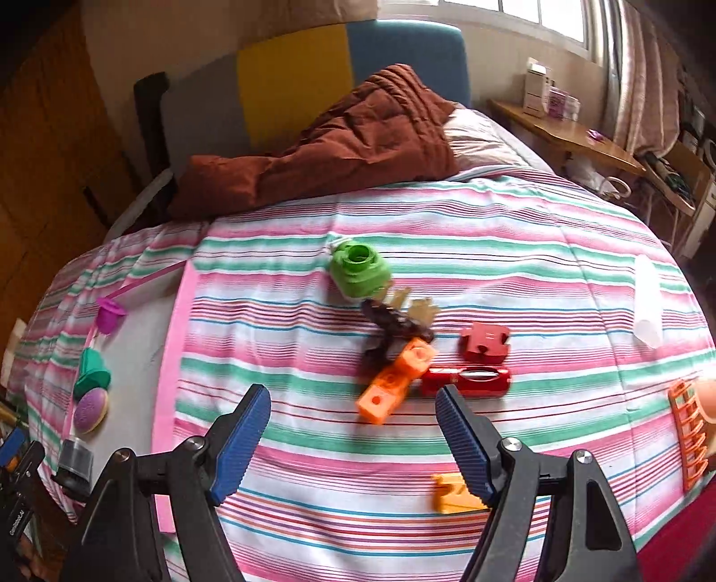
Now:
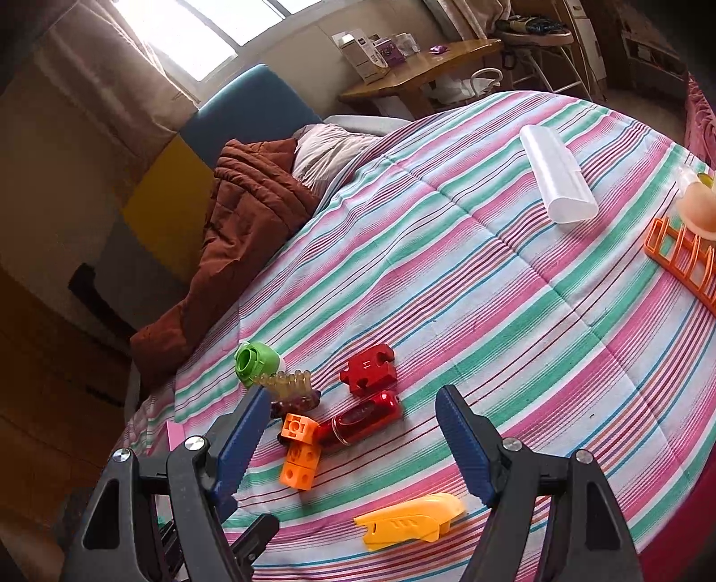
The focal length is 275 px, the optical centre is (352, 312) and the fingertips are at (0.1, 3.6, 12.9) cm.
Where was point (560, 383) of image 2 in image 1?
[603, 433]
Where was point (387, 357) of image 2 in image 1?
[506, 340]
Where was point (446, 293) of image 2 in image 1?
[556, 324]
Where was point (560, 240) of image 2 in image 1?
[631, 345]
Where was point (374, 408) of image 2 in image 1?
[498, 377]
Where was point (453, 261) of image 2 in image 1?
[566, 304]
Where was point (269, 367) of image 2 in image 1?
[383, 277]
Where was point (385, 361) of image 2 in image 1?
[504, 343]
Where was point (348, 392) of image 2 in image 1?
[457, 349]
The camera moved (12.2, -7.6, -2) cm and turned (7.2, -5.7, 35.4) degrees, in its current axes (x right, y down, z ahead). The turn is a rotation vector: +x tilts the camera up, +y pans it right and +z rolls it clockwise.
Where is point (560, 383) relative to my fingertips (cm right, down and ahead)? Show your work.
Match in image 1: (603, 433)
Lens distortion: too large to triangulate
Estimated depth ≈ 13.6 cm
Right of the camera ≈ 13.4 cm
Down from the camera ≈ 4.6 cm
Offset = (right, down, depth) - fingertips = (13.4, 4.6, 13.6) - (0.1, 3.6, 12.9) = (13.3, 1.0, 0.7) cm
Between the fingers? no
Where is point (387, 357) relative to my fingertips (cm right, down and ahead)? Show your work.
Match in image 1: (506, 340)
Lens distortion: too large to triangulate
Estimated depth ≈ 21.9 cm
Right of the camera = (x - centre x) × depth / focal length = (387 - 352) × 21.9 / 275 = 2.8 cm
Down from the camera = (y - centre y) × depth / focal length = (357 - 312) × 21.9 / 275 = 3.6 cm
Offset = (right, down, depth) - fingertips = (2.8, 3.6, 21.9) - (0.1, 3.6, 12.9) = (2.7, 0.0, 9.0) cm
Between the fingers? no
